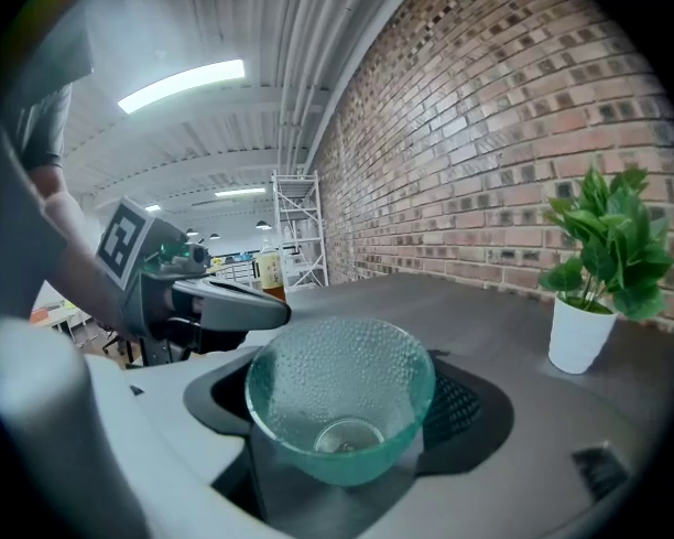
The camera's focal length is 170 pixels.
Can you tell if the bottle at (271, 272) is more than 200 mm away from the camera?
Yes
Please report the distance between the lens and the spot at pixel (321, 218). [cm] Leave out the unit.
222.2
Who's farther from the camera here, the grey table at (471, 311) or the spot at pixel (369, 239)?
spot at pixel (369, 239)
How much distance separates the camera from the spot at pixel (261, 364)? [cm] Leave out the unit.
8.1
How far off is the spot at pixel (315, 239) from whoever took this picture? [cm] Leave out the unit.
226.1
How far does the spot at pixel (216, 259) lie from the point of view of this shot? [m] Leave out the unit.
2.349
